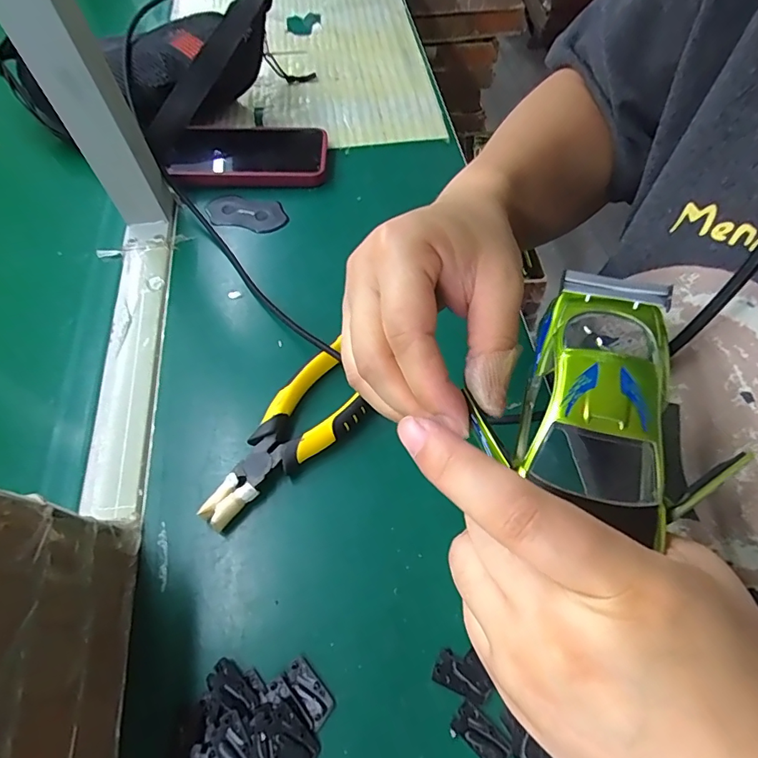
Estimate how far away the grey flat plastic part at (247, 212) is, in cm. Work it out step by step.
Endpoints: (205, 209), (289, 220)
Actual size: about 8.3 cm
Size in the image = sqrt((289 - 205)^2 + (220 - 209)^2) = 85 px
Focal length: about 470 px
Distance = focal length * actual size / size in the image = 470 * 8.3 / 85 = 45.9 cm
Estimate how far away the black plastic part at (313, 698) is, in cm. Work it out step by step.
Endpoints: (293, 661), (327, 719)
Actual size: about 3.8 cm
Size in the image = sqrt((327 - 293)^2 + (719 - 661)^2) = 67 px
Distance = focal length * actual size / size in the image = 470 * 3.8 / 67 = 26.7 cm
